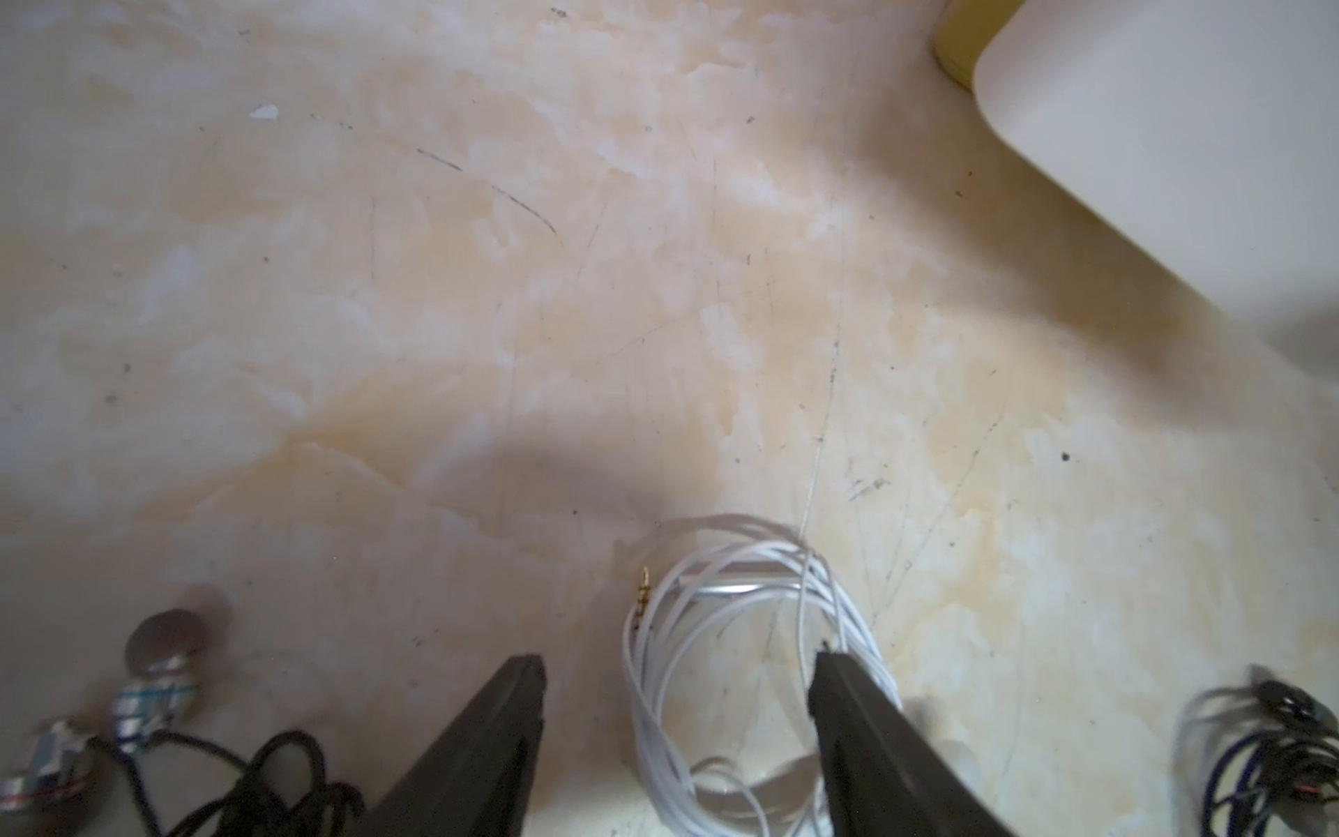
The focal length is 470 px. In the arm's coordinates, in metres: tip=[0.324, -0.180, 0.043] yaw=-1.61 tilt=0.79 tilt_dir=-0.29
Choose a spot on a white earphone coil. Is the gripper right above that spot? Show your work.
White earphone coil: pixel (747, 569)
Going straight down, the gripper lands at: (648, 652)
Error right in the image ≈ 0.030 m
Error up in the image ≈ 0.019 m
Image right, in the arm's axes = (cos(yaw), sin(yaw)) = (cos(-1.61), sin(-1.61)) = (-0.039, -0.999)
Image up, in the arm's axes = (-sin(yaw), cos(yaw)) = (0.999, -0.039)
Move = error right × image right + error up × image up = 0.030 × (-0.039, -0.999) + 0.019 × (0.999, -0.039) = (0.018, -0.031) m
Target = tip + move = (0.324, -0.180) + (0.018, -0.031) = (0.342, -0.211) m
Distance to move = √(0.018² + (-0.031)²) = 0.036 m
Lined up (within 0.02 m)? 0.036 ≥ 0.02, so no
